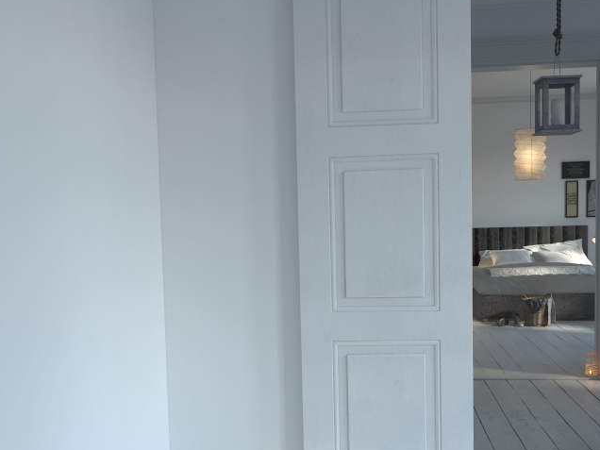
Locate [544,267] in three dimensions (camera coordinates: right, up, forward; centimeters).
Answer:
(282, -49, 972)

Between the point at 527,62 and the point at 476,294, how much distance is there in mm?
4292

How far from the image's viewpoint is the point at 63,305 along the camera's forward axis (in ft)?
7.69

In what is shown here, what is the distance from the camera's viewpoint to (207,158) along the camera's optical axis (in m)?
3.40

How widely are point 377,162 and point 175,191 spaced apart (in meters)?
0.82

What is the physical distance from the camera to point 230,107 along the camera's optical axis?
11.1 feet

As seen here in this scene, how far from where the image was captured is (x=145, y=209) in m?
3.21

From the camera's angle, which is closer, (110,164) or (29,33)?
(29,33)

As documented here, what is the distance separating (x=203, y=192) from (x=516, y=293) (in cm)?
689

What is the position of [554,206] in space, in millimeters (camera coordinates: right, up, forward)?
(3499, 251, 11672)

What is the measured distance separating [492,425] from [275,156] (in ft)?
8.03

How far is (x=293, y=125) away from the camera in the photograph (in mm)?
3360

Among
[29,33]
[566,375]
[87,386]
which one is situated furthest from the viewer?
[566,375]

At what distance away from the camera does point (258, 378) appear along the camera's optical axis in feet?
11.1

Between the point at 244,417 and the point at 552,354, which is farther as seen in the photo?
the point at 552,354

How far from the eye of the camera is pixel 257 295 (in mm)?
3381

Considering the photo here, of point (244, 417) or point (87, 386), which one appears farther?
point (244, 417)

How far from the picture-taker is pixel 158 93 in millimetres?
3412

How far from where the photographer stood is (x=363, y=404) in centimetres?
327

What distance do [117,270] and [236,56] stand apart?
1.05 metres

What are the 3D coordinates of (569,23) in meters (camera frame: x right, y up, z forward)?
(1.93, 1.44, 6.19)

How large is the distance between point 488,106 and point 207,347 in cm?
910

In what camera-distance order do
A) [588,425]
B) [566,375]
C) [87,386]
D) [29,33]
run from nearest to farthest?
[29,33], [87,386], [588,425], [566,375]
